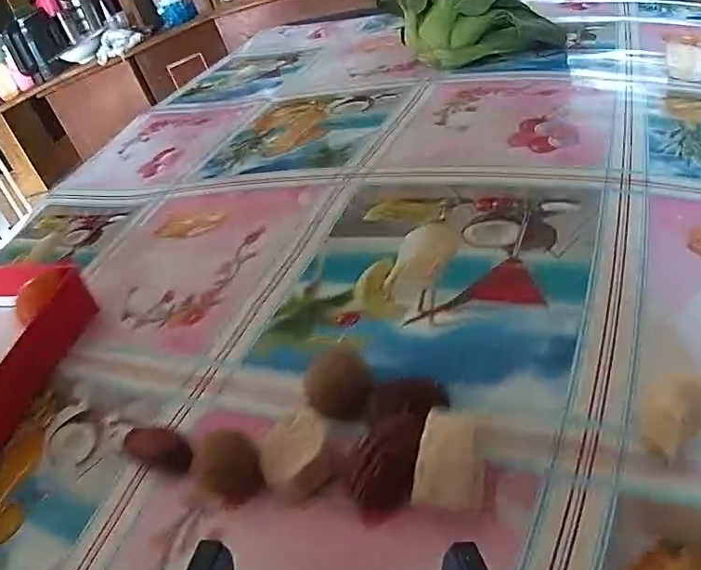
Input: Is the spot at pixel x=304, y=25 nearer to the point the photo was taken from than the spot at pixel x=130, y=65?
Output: Yes
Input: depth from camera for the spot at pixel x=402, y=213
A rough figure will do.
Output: The distance between the lens and the spot at pixel x=402, y=213 is 27 cm.
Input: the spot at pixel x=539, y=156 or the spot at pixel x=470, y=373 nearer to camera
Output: Depth-wise, of the spot at pixel x=539, y=156 and the spot at pixel x=470, y=373, the nearer is the spot at pixel x=470, y=373.
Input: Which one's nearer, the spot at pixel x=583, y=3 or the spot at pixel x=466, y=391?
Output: Checking the spot at pixel x=583, y=3 against the spot at pixel x=466, y=391, the one with less depth is the spot at pixel x=466, y=391.
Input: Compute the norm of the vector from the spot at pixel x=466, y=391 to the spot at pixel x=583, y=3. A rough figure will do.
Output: From the spot at pixel x=466, y=391 to the spot at pixel x=583, y=3 it is 48 cm.
